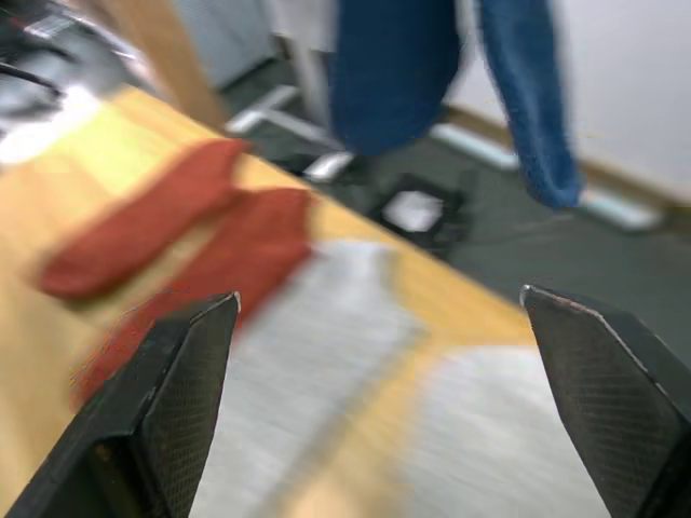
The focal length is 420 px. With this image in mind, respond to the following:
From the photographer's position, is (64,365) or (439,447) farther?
(64,365)

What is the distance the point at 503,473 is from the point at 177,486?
0.16 meters

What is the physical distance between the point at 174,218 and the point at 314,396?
186 millimetres

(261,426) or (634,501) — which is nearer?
(634,501)

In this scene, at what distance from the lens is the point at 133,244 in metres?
0.31

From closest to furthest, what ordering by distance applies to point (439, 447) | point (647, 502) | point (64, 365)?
point (647, 502)
point (439, 447)
point (64, 365)

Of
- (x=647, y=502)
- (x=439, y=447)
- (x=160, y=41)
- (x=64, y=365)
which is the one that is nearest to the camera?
(x=647, y=502)

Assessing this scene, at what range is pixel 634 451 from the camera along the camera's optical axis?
0.07 m

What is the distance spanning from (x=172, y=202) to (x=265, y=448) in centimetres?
20.8

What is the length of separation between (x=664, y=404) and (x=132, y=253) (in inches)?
12.72

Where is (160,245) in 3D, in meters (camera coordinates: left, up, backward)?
(0.140, 0.008, -0.317)

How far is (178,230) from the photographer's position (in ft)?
1.06

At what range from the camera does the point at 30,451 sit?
235 millimetres

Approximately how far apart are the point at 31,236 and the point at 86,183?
0.06 metres

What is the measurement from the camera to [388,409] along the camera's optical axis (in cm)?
21.1

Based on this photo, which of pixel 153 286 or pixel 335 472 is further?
pixel 153 286

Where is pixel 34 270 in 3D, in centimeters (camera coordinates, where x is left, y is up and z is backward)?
(24.0, -1.1, -32.2)

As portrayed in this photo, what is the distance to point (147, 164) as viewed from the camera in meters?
0.38

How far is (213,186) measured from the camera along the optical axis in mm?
335

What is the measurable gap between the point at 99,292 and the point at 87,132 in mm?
224

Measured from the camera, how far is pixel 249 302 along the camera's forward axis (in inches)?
10.52

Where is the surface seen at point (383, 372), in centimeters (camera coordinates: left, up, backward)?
(-2.0, -6.2, -22.3)

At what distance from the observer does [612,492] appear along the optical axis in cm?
7.1
